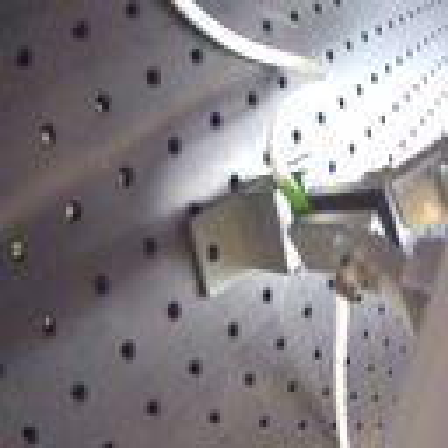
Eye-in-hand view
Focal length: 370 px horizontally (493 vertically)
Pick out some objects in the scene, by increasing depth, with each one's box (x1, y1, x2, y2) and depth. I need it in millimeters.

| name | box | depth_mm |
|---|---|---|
| white cable | [172, 0, 326, 77] | 169 |
| metal bracket | [189, 178, 298, 298] | 175 |

